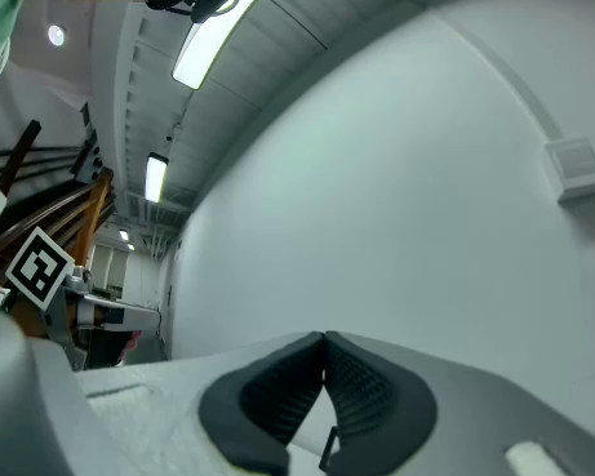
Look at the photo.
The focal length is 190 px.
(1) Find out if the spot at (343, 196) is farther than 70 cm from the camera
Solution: No
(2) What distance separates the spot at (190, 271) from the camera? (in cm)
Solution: Approx. 187.4 cm
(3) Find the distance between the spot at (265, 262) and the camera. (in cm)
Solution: Approx. 75.4 cm
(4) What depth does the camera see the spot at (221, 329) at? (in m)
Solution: Approx. 0.956 m
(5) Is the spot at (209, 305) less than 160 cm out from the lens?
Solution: Yes
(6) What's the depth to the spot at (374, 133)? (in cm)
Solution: Approx. 48.2 cm
